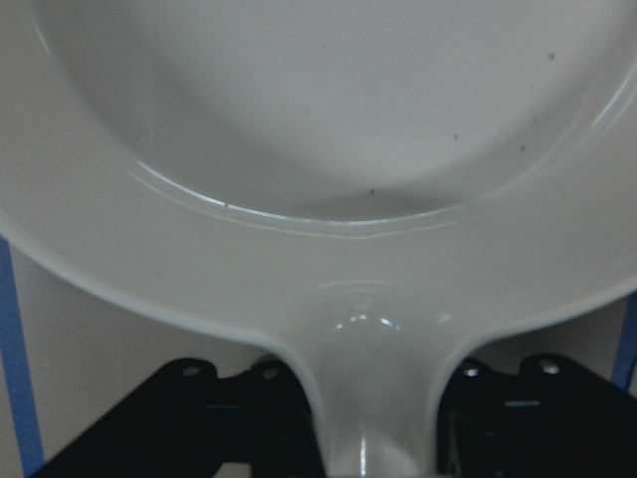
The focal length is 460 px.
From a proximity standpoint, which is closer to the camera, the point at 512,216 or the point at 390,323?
the point at 390,323

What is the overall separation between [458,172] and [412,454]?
0.293 feet

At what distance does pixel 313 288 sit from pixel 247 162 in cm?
4.6

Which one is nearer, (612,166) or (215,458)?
(215,458)

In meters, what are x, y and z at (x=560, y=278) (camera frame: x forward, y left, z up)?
(0.142, -0.074, -0.012)

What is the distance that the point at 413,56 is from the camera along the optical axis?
5.63 inches

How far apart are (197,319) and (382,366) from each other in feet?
0.173

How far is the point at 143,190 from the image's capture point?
15.0 centimetres

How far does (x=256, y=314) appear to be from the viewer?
134 mm

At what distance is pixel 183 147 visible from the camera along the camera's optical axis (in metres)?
0.150

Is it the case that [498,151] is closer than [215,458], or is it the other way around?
[215,458]

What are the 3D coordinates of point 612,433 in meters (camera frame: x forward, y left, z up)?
(0.087, -0.055, -0.037)

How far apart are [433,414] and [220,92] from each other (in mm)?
111

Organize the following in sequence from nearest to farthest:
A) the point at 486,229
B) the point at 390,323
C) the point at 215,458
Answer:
the point at 215,458 < the point at 390,323 < the point at 486,229

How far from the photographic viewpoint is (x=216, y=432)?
0.097 metres

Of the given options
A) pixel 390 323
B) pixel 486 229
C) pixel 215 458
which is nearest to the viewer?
pixel 215 458

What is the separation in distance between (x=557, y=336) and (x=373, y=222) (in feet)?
0.261

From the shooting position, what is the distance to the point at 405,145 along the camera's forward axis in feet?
0.491

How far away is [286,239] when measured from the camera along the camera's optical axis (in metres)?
0.154

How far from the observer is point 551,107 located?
149 mm

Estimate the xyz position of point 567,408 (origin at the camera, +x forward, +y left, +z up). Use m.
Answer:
(0.094, -0.050, -0.035)

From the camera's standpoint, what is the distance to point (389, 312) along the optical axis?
0.440 feet

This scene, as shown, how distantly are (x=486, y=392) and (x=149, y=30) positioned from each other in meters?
0.137
